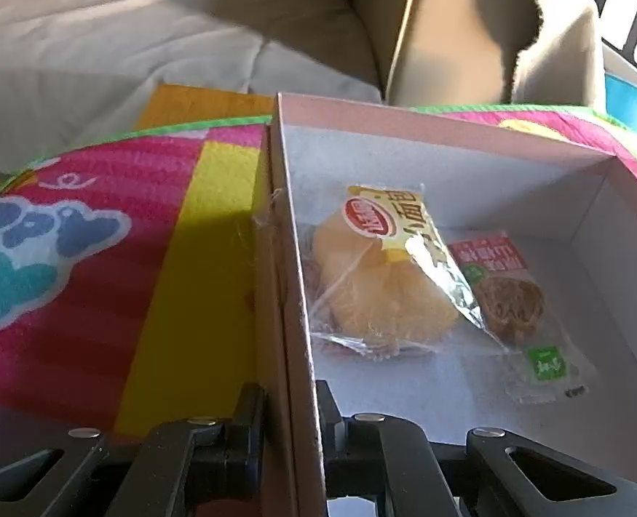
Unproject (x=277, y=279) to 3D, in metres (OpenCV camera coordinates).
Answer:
(-0.012, 0.006, 0.160)

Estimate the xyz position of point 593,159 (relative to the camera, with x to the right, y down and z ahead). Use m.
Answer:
(0.143, -0.051, 0.252)

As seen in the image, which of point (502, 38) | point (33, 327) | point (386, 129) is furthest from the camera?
point (502, 38)

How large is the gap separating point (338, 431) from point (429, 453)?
2.1cm

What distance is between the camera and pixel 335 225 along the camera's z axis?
20.3 cm

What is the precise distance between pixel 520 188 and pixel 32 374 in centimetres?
23.3

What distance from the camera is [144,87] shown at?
60.8 centimetres

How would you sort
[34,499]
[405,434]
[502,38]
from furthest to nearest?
1. [502,38]
2. [405,434]
3. [34,499]

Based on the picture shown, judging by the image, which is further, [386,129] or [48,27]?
[48,27]

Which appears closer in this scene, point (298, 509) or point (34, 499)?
point (34, 499)

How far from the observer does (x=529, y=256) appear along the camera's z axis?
26.3cm

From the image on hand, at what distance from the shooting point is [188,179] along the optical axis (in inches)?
10.83

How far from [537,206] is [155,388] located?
20.4 centimetres

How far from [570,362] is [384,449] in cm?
16.8

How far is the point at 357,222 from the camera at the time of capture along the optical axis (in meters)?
0.20

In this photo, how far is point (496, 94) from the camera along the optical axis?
2.173 ft

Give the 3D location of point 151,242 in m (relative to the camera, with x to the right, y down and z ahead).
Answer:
(-0.074, -0.007, 0.234)

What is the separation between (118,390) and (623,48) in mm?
3664

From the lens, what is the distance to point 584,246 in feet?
0.90

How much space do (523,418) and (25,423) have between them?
18.1 cm

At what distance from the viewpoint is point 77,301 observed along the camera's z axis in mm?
201

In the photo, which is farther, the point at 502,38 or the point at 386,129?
the point at 502,38

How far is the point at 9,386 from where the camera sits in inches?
6.47
